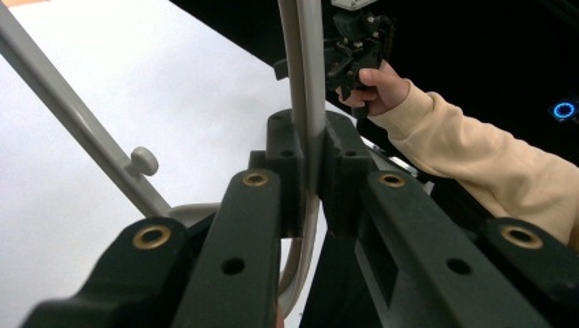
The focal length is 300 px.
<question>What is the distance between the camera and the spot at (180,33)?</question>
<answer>approximately 527 mm</answer>
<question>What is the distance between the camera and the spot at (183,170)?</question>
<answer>approximately 345 mm</answer>
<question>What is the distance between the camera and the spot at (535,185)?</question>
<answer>approximately 393 mm</answer>
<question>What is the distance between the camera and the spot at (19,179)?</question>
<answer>approximately 260 mm</answer>
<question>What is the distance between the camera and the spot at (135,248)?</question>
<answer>approximately 59 mm</answer>
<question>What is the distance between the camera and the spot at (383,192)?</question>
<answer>approximately 74 mm</answer>
